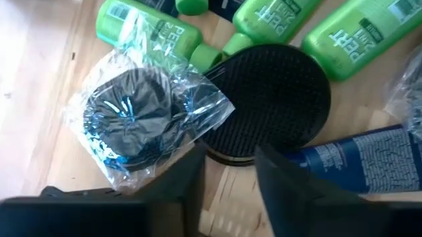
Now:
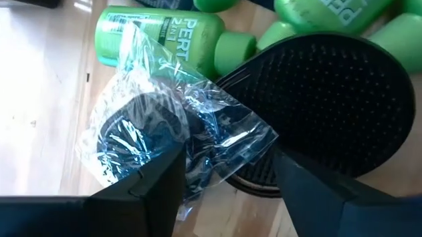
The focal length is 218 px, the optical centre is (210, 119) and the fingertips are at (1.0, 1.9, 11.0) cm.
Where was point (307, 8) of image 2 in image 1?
[256, 24]
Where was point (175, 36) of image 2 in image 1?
[165, 36]
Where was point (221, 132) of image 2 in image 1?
[194, 102]
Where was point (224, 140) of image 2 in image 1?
[196, 109]
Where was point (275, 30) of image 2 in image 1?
[236, 38]
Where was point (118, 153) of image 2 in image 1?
[105, 115]
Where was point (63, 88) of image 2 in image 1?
[45, 63]
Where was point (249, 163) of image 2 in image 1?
[212, 129]
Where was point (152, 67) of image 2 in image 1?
[147, 47]
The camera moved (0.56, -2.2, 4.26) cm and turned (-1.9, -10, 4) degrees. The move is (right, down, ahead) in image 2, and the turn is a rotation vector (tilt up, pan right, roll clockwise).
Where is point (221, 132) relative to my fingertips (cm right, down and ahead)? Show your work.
Same point in image 1: (194, 102)
Lens distortion: small
Corrected for the turn = (194, 102) rotated by (1.9, 10, -4) degrees = (231, 94)
Shift in y = 94 - 132 = -38 px
Pixels from centre = 94 - 119 = -25 px
Depth = (focal length × move down - pixels from centre × move ahead) / shift = (218 × (-2.2) - (-25) × 4.26) / (-38) = (-479.6 - (-106.5)) / (-38) = -373.1 / (-38) = 9.8 cm
Right of the camera = (x - centre x) × depth / focal length = (221 - 210) × 9.8 / 218 = 0.5 cm
Down from the camera = (y - centre y) × depth / focal length = (132 - 119) × 9.8 / 218 = 0.6 cm
From the fingertips = (right, down, depth) - fingertips = (0.5, 0.6, 9.8) - (1.0, 1.9, 11.0) = (-0.5, -1.3, -1.2) cm
Between the fingers? maybe
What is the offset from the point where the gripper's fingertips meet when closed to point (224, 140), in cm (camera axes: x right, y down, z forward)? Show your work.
Same point in image 1: (196, 109)
Lens distortion: small
Corrected for the turn = (196, 109) rotated by (1.9, 10, -4) degrees = (233, 101)
Shift in y = 101 - 140 = -39 px
Pixels from centre = 101 - 119 = -18 px
Depth = (focal length × move down - pixels from centre × move ahead) / shift = (218 × (-2.2) - (-18) × 4.26) / (-39) = (-479.6 - (-76.68)) / (-39) = -402.92 / (-39) = 10.3 cm
Right of the camera = (x - centre x) × depth / focal length = (224 - 210) × 10.3 / 218 = 0.7 cm
Down from the camera = (y - centre y) × depth / focal length = (140 - 119) × 10.3 / 218 = 1.0 cm
From the fingertips = (right, down, depth) - fingertips = (0.7, 1.0, 10.3) - (1.0, 1.9, 11.0) = (-0.3, -0.9, -0.7) cm
Between the fingers? maybe
